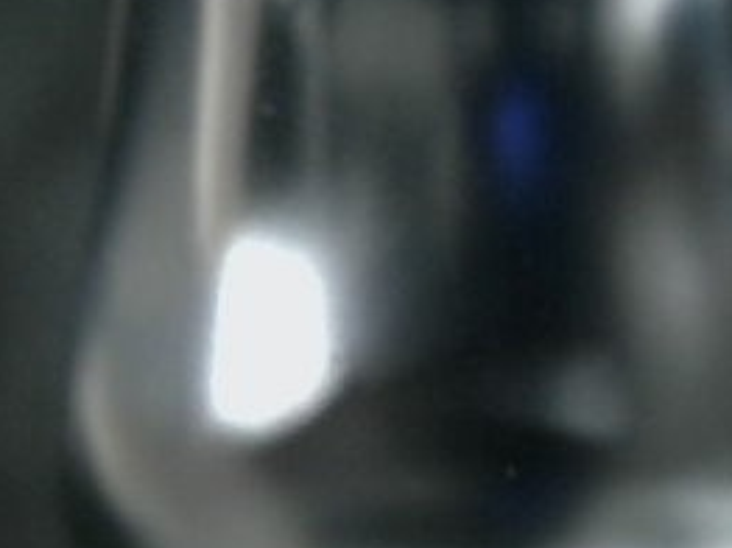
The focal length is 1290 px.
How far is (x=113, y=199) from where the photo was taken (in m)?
0.100

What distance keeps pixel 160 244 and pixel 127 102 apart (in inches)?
0.44

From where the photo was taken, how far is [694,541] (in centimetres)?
9.7

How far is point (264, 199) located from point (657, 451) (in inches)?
1.41

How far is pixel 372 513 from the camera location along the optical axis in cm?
9.6

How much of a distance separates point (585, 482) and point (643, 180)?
0.024 m

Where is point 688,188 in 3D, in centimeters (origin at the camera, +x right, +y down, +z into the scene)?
(2.5, -0.6, 10.1)

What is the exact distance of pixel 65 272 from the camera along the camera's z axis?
0.099 meters

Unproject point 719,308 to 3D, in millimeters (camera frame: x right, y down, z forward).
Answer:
(27, 3, 100)

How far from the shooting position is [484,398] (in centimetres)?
9.7

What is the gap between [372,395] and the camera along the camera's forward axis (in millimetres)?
97

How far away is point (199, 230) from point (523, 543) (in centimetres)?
3.4

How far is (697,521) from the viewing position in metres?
0.098

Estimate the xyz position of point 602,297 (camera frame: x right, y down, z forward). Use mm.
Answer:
(18, 2, 98)

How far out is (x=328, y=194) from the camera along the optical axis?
0.324 feet

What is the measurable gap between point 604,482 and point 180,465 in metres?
0.032

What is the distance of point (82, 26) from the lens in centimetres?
10.1
